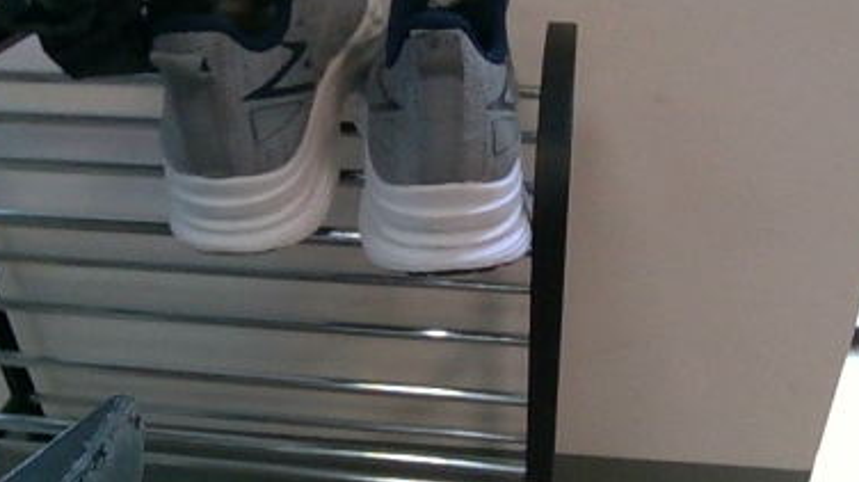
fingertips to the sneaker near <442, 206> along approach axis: 10.8 inches
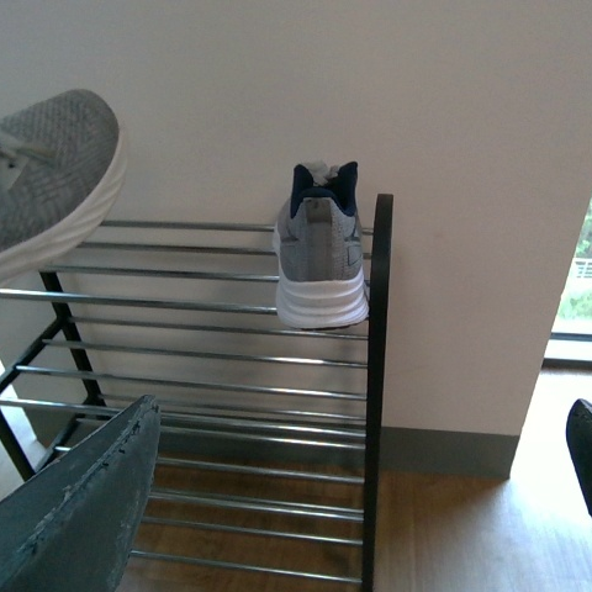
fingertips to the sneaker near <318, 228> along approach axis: 10.9 inches
